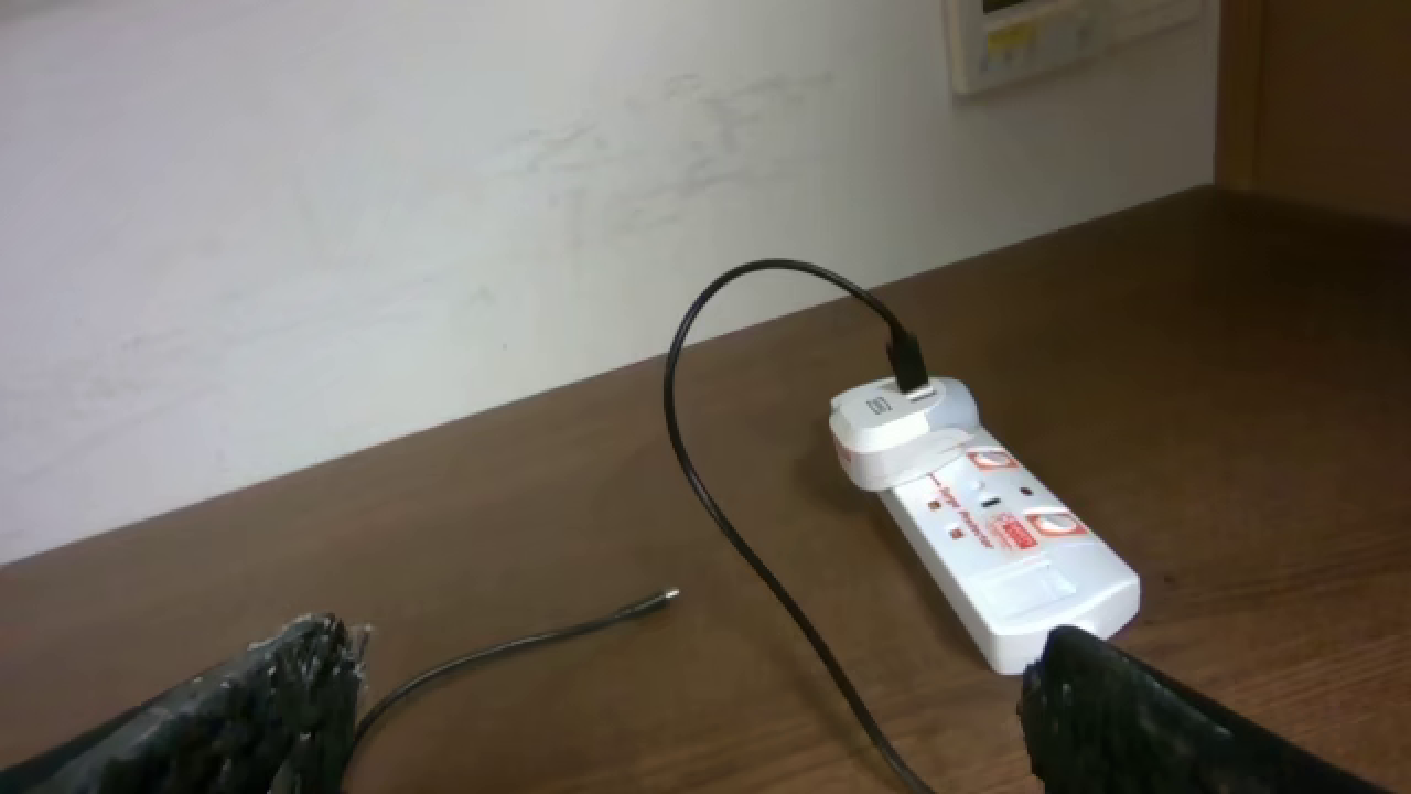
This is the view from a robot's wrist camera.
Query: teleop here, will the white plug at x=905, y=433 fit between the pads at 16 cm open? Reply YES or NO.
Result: YES.
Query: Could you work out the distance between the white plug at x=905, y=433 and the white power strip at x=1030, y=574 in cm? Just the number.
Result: 8.6
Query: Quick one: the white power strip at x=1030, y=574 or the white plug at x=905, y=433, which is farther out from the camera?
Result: white plug
